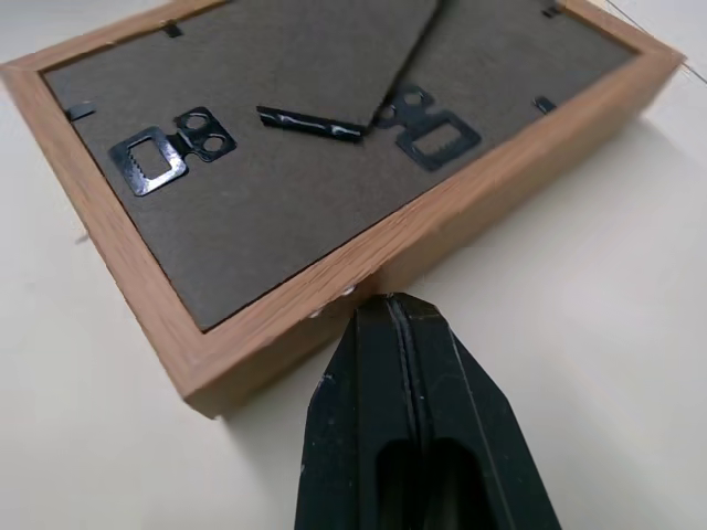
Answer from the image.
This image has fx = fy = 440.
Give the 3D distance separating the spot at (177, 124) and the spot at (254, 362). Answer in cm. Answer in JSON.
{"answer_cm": 6.6}
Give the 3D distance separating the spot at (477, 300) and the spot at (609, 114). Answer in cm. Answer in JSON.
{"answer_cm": 6.7}
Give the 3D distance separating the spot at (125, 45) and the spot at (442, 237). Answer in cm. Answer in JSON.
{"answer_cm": 10.7}
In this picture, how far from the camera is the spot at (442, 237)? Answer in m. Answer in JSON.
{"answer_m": 0.104}
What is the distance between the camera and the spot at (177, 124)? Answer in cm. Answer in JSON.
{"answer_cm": 11.0}
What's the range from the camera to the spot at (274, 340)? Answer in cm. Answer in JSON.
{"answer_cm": 8.2}
